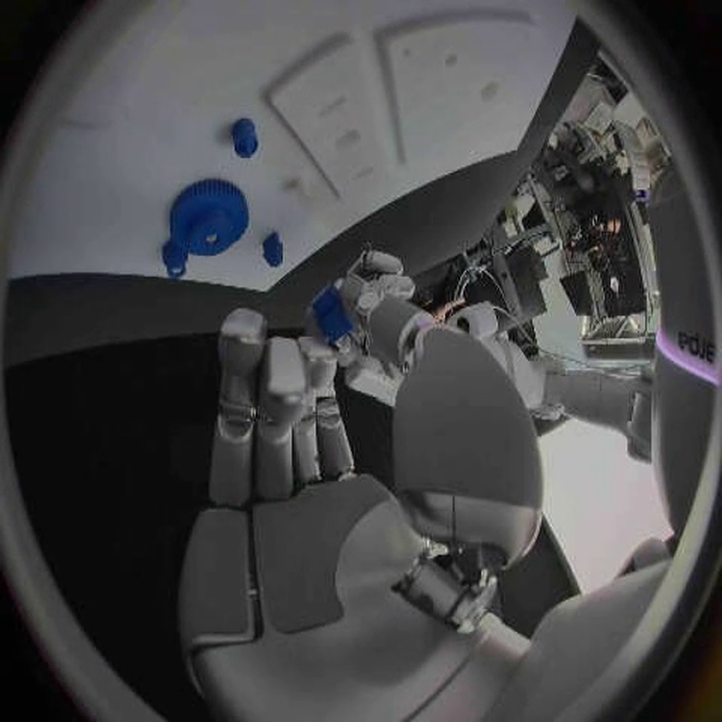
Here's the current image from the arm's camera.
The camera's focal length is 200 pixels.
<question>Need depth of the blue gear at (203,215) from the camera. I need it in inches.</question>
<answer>4.1</answer>
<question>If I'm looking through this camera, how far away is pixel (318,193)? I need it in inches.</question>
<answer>6.3</answer>
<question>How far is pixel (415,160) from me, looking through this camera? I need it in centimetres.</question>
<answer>15.4</answer>
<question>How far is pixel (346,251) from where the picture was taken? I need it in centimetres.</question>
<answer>30.5</answer>
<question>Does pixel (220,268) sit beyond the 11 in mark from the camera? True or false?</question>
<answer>False.</answer>
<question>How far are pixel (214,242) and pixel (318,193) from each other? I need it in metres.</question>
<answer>0.096</answer>
